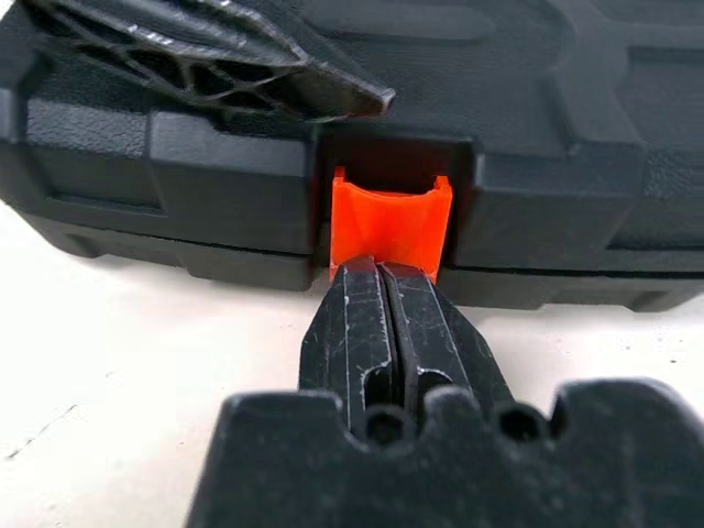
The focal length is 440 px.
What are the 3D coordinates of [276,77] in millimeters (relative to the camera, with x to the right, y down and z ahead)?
(-14, -36, 84)

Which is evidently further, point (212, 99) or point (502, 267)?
point (502, 267)

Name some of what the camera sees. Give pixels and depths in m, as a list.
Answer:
- orange latch (389, 226): 0.104 m

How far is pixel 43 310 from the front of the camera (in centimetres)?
13.7

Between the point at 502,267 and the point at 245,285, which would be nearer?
the point at 502,267

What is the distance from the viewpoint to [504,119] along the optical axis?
101mm

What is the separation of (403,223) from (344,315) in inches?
1.50

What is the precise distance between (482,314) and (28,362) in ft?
0.462

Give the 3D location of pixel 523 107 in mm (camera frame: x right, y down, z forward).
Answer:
(42, -37, 104)

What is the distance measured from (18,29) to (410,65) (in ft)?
0.337

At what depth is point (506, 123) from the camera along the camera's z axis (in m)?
0.101

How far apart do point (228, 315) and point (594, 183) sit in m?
0.109

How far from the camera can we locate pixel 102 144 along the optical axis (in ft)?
0.333

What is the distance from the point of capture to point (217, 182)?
101mm

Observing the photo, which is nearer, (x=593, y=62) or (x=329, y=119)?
(x=329, y=119)

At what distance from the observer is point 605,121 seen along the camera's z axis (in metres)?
0.100

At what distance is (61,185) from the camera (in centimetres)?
11.2

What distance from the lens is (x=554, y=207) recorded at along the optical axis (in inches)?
3.87
